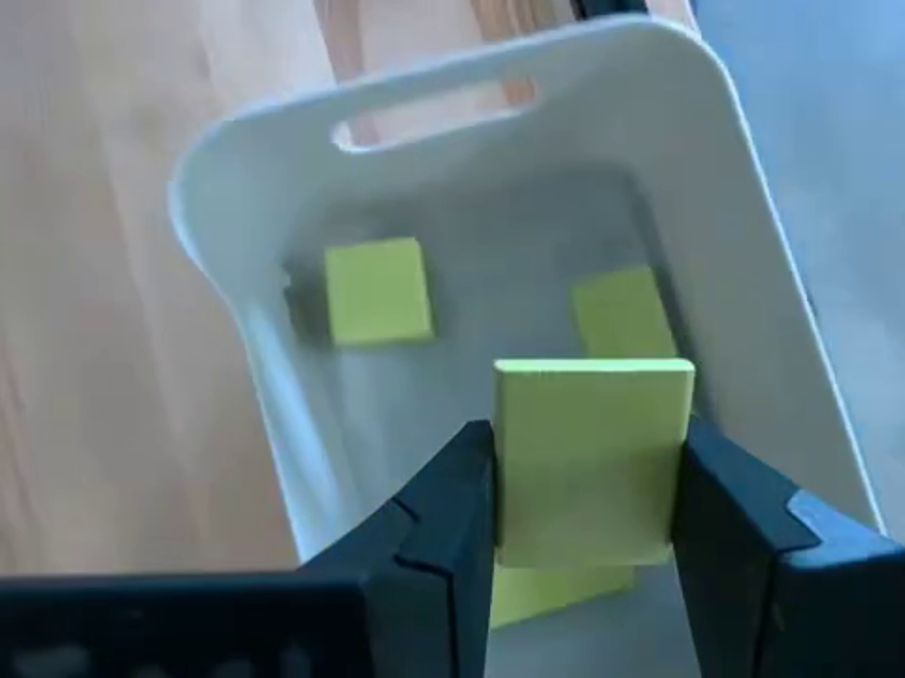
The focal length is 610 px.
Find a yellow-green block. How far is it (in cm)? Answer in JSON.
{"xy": [378, 294], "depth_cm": 18.7}
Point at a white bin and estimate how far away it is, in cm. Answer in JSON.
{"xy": [591, 185], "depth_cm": 22.5}
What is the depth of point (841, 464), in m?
0.151
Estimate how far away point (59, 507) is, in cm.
20.7
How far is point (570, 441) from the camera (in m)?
0.091
